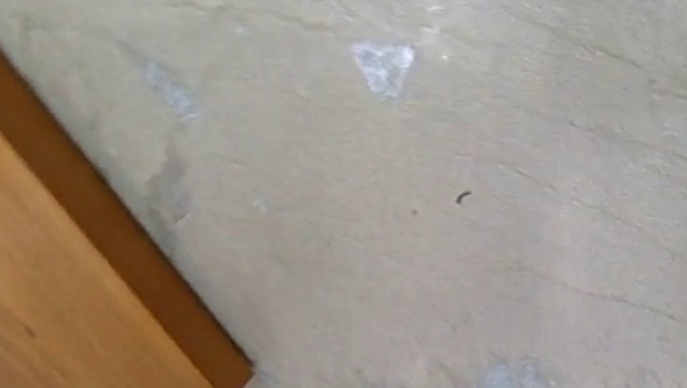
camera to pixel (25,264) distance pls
Close to 11 inches.

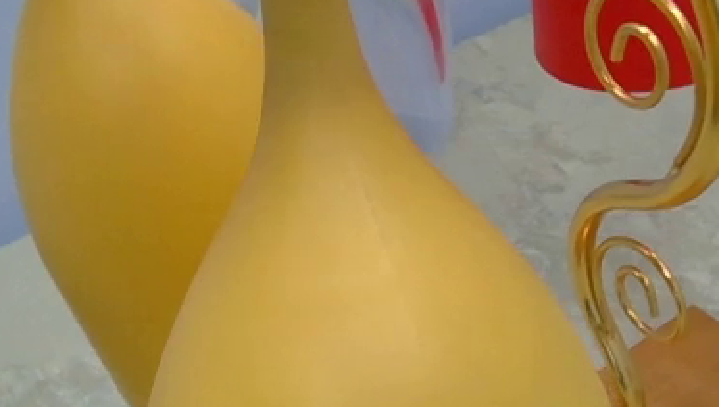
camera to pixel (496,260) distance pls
Close to 4 inches.

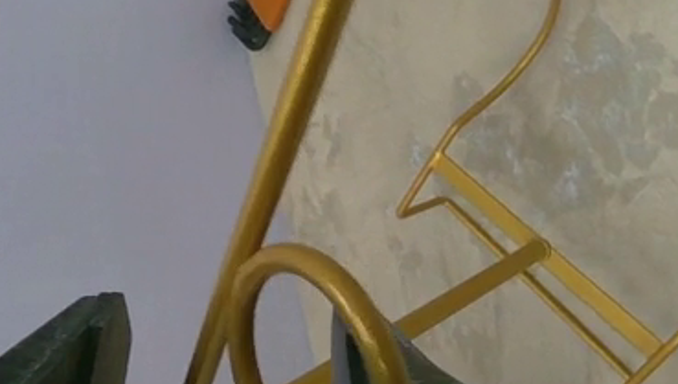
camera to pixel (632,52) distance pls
Close to 16 inches.

